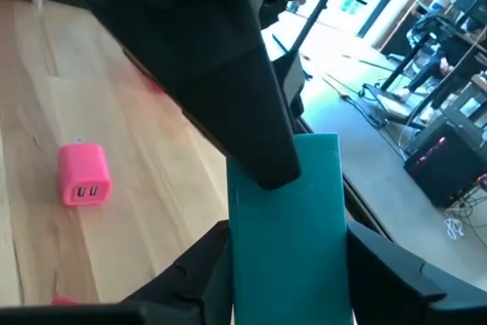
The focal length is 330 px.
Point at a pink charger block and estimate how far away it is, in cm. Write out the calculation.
Location: (86, 183)
Edge pixels: (81, 144), (87, 204)
Apparent size = √((87 - 81)² + (204 - 144)²) = 60 px
Physical size ≈ 4.9 cm
Depth = focal length × physical size / apparent size = 330 × 4.9 / 60 = 27.0 cm
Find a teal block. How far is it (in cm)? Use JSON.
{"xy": [286, 220], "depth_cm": 9.4}
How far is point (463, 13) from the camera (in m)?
2.735
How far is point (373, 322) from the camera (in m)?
0.079
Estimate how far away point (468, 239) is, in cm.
251.1
